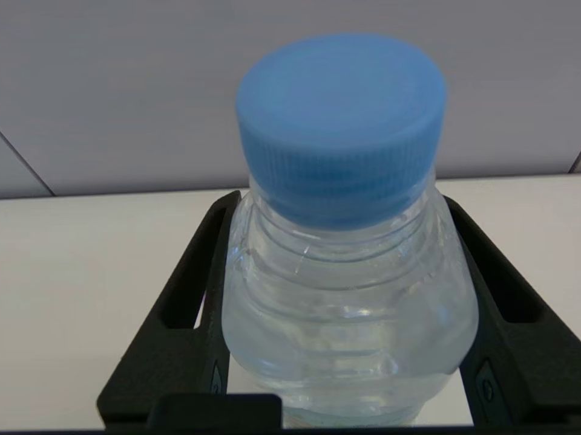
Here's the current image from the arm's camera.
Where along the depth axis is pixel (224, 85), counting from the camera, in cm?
About 23.8 cm
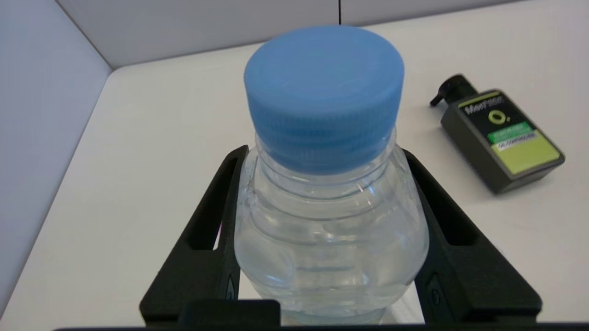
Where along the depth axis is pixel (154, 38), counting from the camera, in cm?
About 48.4 cm
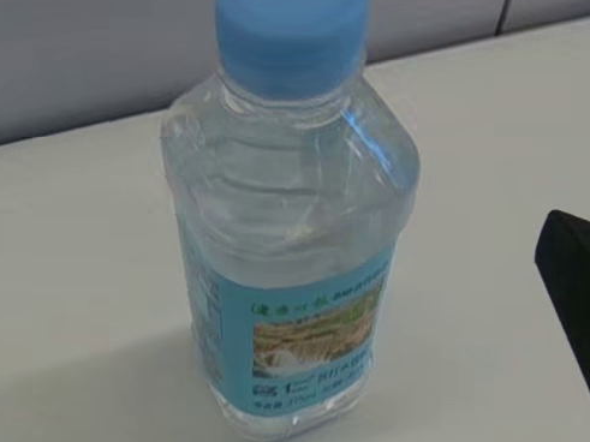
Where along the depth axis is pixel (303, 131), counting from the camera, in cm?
About 17.4 cm
